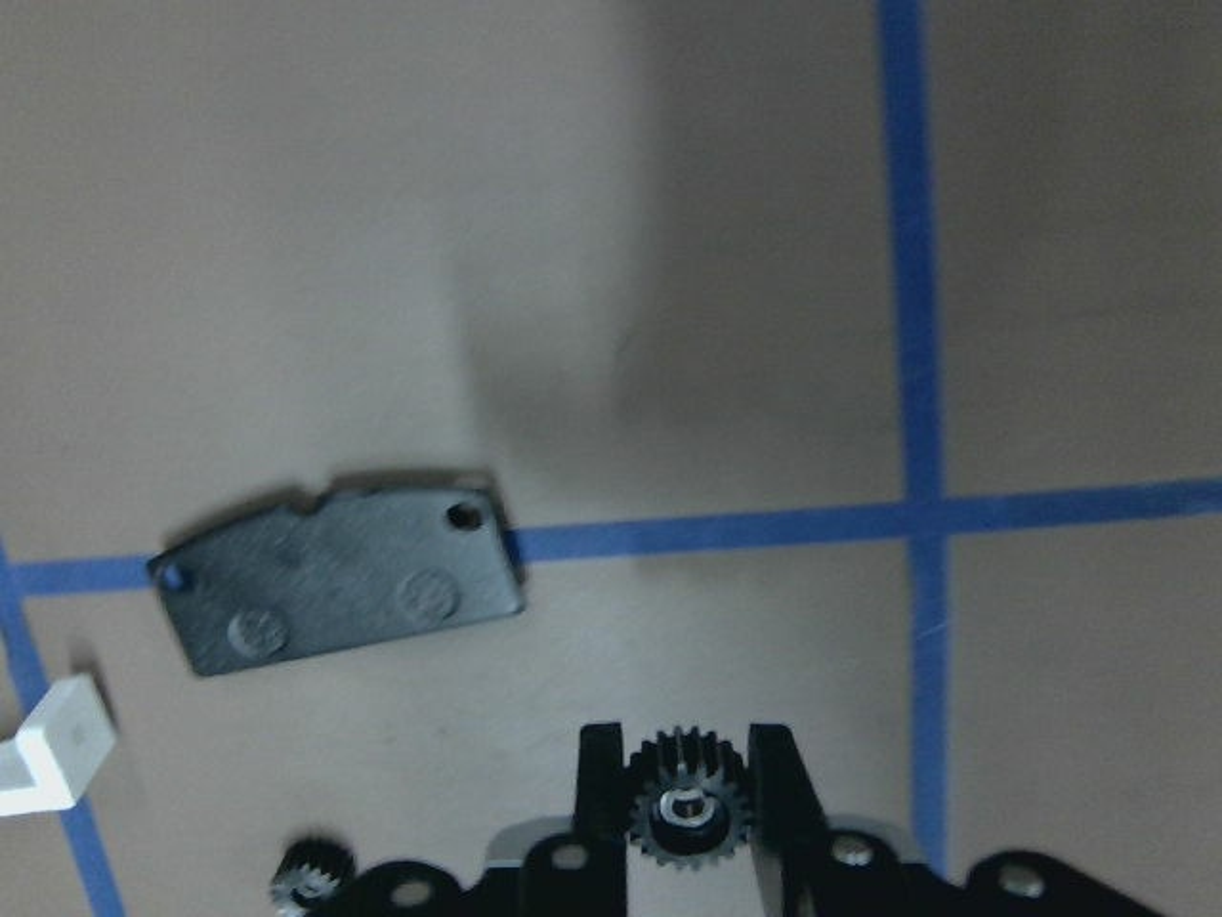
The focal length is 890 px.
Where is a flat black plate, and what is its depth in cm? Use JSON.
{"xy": [342, 574], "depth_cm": 21.9}
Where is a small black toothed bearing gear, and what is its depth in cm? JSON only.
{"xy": [684, 828], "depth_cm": 12.3}
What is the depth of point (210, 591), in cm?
22.1
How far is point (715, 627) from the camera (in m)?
0.234
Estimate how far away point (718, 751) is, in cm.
14.5
